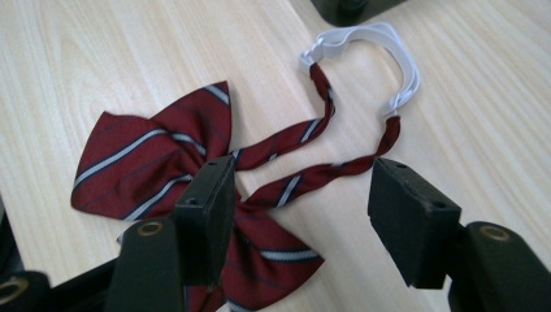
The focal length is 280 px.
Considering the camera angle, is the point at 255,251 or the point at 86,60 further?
the point at 86,60

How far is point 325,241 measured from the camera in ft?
0.53

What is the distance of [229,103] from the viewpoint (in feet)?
0.54

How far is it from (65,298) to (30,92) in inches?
7.19

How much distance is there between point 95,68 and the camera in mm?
184

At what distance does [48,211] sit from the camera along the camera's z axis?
0.17 metres

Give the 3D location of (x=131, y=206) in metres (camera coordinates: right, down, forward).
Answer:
(-0.076, 0.027, 0.150)

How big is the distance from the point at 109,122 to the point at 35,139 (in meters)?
0.05

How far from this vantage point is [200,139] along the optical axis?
0.543 feet

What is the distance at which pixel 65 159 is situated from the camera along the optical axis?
0.566ft

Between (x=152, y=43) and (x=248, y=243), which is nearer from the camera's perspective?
(x=248, y=243)

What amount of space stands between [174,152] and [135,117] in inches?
1.47

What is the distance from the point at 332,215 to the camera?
0.542ft

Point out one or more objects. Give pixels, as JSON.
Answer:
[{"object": "striped bow tie", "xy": [161, 161]}, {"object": "white elastic band", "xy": [402, 57]}]

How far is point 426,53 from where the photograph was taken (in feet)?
0.61

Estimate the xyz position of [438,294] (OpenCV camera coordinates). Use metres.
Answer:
(0.091, 0.077, 0.156)

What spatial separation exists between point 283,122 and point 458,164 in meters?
0.11
